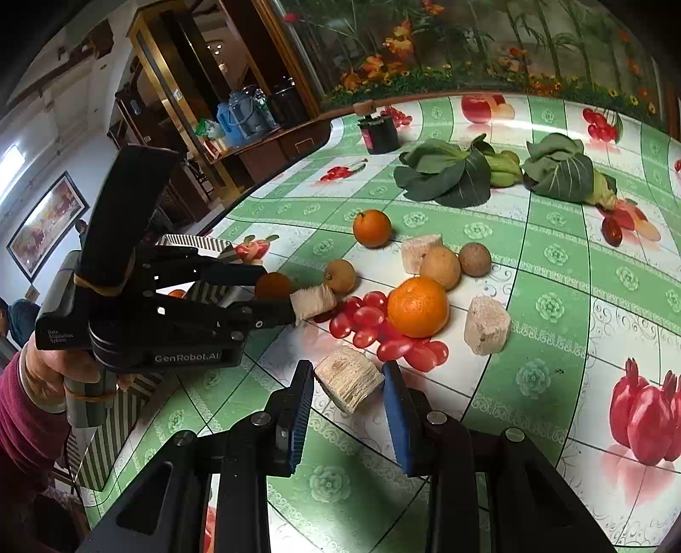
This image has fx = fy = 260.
In the photo, does the beige chunk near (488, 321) lie right or left of the small orange near (372, 229)?
[A] right
[B] left
Answer: A
From the beige chunk, which vertical direction in the image leads to the small orange near (372, 229)? Select up or down.
[A] down
[B] up
Answer: B
is the small orange near (372, 229) less than 0.019 m across
[A] No
[B] Yes
Answer: A
Would you say the small orange near (372, 229) is closer to the viewer than the beige chunk, or farther from the viewer?
[A] closer
[B] farther
Answer: B
